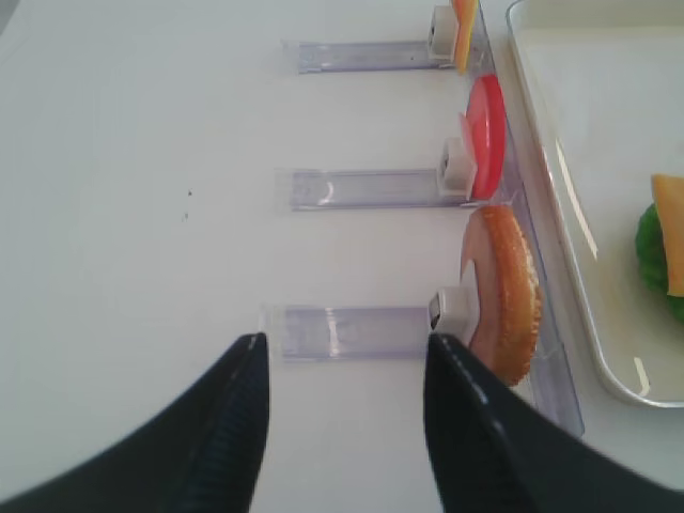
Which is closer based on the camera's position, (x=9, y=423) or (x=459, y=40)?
(x=9, y=423)

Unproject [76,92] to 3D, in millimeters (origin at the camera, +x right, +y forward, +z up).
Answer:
(-231, 458, 123)

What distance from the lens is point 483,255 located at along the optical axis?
0.873 feet

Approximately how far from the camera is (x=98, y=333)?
1.098 ft

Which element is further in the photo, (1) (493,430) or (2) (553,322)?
(2) (553,322)

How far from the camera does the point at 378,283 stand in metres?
0.350

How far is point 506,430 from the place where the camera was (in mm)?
78

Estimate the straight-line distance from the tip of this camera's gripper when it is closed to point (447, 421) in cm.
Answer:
3.0

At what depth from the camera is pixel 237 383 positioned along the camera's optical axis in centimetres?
9.1

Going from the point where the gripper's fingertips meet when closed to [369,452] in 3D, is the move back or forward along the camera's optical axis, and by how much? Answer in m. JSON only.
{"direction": "forward", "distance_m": 0.172}

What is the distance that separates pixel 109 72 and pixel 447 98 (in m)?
0.299

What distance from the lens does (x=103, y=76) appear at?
1.538 ft

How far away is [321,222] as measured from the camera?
37.8 centimetres

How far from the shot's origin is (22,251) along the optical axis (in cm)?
37.0

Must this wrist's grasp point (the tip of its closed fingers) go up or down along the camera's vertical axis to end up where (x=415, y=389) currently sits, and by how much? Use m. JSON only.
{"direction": "down", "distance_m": 0.064}

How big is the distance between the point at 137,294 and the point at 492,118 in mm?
254

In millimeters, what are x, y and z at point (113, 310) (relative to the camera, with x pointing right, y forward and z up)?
(-149, 343, -50)

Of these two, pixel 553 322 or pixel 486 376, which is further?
pixel 553 322

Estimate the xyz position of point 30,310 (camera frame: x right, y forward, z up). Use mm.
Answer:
(-204, 345, -50)

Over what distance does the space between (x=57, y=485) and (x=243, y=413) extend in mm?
35

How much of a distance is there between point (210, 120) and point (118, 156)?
0.078 metres

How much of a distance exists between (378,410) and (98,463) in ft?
0.832

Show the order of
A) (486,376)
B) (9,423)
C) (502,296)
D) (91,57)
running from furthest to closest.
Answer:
1. (91,57)
2. (9,423)
3. (502,296)
4. (486,376)

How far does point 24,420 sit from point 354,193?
25.3 cm

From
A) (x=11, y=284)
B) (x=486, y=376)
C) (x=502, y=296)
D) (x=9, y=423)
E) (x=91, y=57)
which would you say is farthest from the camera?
(x=91, y=57)

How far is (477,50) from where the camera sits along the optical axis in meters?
0.469

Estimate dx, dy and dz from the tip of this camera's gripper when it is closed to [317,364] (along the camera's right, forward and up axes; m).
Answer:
(-0.017, 0.200, -0.052)
